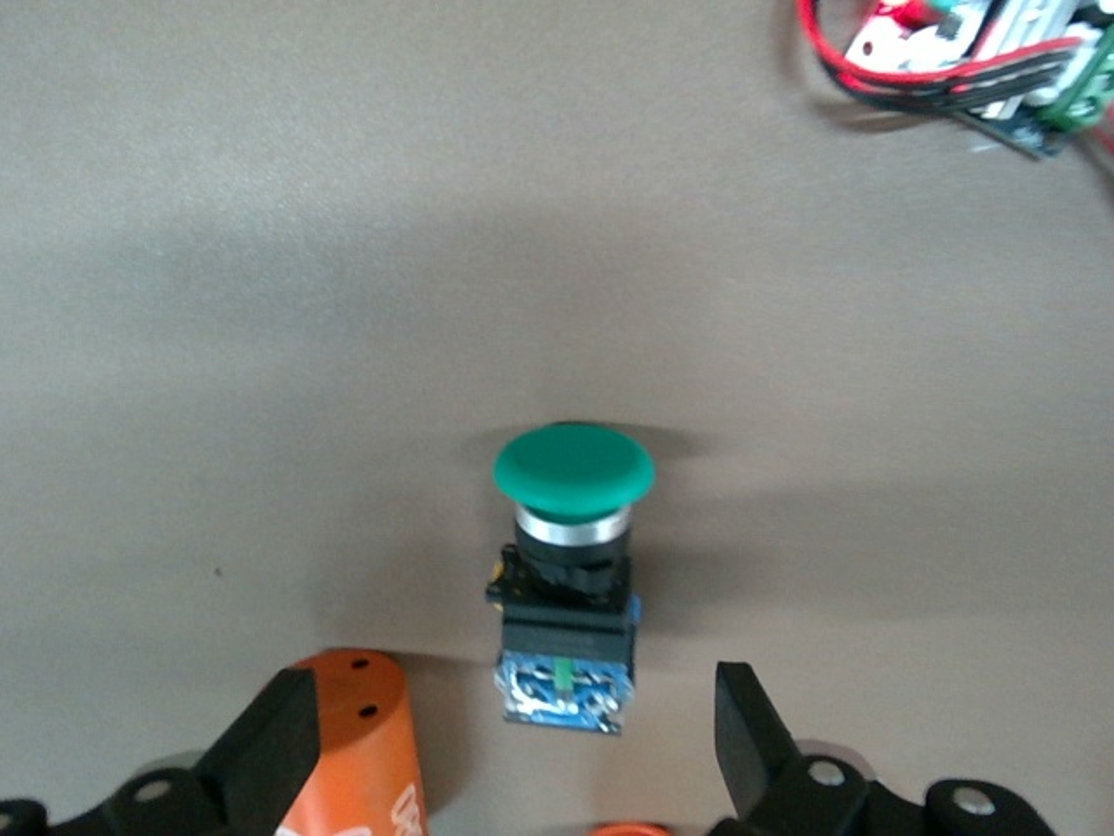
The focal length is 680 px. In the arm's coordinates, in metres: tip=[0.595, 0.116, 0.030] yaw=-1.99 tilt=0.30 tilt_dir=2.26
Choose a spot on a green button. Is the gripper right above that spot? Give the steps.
Green button: pixel (573, 558)
Going straight down, the gripper lands at: (527, 652)
Error right in the image ≈ 0.012 m
Error up in the image ≈ 0.028 m
Image right, in the arm's axes = (cos(yaw), sin(yaw)) = (cos(-1.99), sin(-1.99)) = (-0.407, -0.913)
Image up, in the arm's axes = (-sin(yaw), cos(yaw)) = (0.913, -0.407)
Move = error right × image right + error up × image up = 0.012 × (-0.407, -0.913) + 0.028 × (0.913, -0.407) = (0.021, -0.022) m
Goal = tip + move = (0.595, 0.116) + (0.021, -0.022) = (0.616, 0.094) m
Distance to move = √(0.021² + (-0.022)²) = 0.030 m
Lined up (within 0.02 m)? 0.030 ≥ 0.02, so no
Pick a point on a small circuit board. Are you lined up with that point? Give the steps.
Small circuit board: pixel (975, 53)
Going straight down, the gripper lands at: (527, 652)
Error right in the image ≈ 0.091 m
Error up in the image ≈ 0.137 m
Image right, in the arm's axes = (cos(yaw), sin(yaw)) = (cos(-1.99), sin(-1.99)) = (-0.407, -0.913)
Image up, in the arm's axes = (-sin(yaw), cos(yaw)) = (0.913, -0.407)
Move = error right × image right + error up × image up = 0.091 × (-0.407, -0.913) + 0.137 × (0.913, -0.407) = (0.088, -0.139) m
Goal = tip + move = (0.595, 0.116) + (0.088, -0.139) = (0.683, -0.023) m
Distance to move = √(0.088² + (-0.139)²) = 0.165 m
Lined up (within 0.02 m)? 0.165 ≥ 0.02, so no
